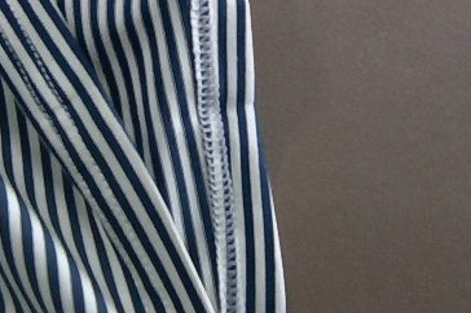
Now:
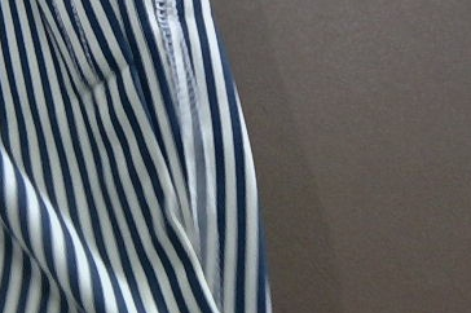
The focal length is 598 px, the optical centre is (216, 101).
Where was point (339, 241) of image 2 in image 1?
out of view
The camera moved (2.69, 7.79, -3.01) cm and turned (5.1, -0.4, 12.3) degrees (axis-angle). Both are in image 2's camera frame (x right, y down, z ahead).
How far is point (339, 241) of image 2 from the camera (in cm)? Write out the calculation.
In image 1: out of view, so can't triangulate
Depth ≈ 18.8 cm
